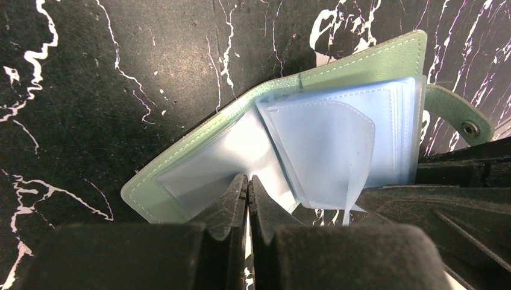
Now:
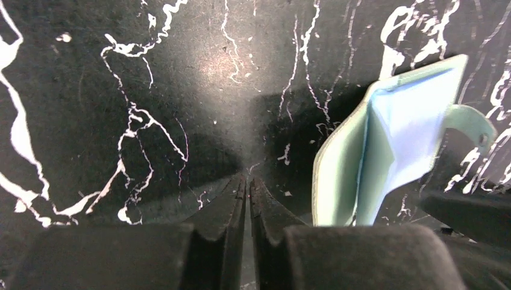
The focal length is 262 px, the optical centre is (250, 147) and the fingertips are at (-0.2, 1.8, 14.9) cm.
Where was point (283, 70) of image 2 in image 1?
[206, 100]
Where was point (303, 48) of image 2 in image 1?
[224, 71]
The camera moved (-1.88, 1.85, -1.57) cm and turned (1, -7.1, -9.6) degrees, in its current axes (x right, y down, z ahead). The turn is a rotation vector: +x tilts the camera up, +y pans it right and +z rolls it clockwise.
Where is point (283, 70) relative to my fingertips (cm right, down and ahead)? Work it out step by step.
Match in image 1: (206, 100)
Lens distortion: small
Without the rotation = (206, 100) rotated by (-1, 7.1, 9.6) degrees = (247, 101)
Parallax in x = 247 − 283 = -36 px
Pixels from centre = 247 − 250 = -3 px
Depth = (focal length × move right − pixels from centre × move ahead) / parallax = (262 × (-1.88) − (-3) × (-1.57)) / (-36) = (-492.56 − 4.71) / (-36) = -497.27 / (-36) = 13.8 cm
Right of the camera = (x − centre x) × depth / focal length = (283 − 250) × 13.8 / 262 = 1.7 cm
Down from the camera = (y − centre y) × depth / focal length = (70 − 147) × 13.8 / 262 = -4.1 cm
Offset = (right, down, depth) − fingertips = (1.7, -4.1, 13.8) − (-0.2, 1.8, 14.9) = (1.9, -5.9, -1.1) cm
Would the fingertips close on that exact spot? no
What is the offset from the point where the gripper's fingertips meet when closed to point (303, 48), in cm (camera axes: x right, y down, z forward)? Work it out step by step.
Match in image 1: (224, 71)
Lens distortion: small
Without the rotation = (224, 71) rotated by (-1, 7.1, 9.6) degrees = (269, 75)
Parallax in x = 269 − 303 = -34 px
Pixels from centre = 269 − 250 = 19 px
Depth = (focal length × move right − pixels from centre × move ahead) / parallax = (262 × (-1.88) − 19 × (-1.57)) / (-34) = (-492.56 − (-29.83)) / (-34) = -462.73 / (-34) = 13.6 cm
Right of the camera = (x − centre x) × depth / focal length = (303 − 250) × 13.6 / 262 = 2.8 cm
Down from the camera = (y − centre y) × depth / focal length = (48 − 147) × 13.6 / 262 = -5.1 cm
Offset = (right, down, depth) − fingertips = (2.8, -5.1, 13.6) − (-0.2, 1.8, 14.9) = (3.0, -6.9, -1.3) cm
Would the fingertips close on that exact spot? no
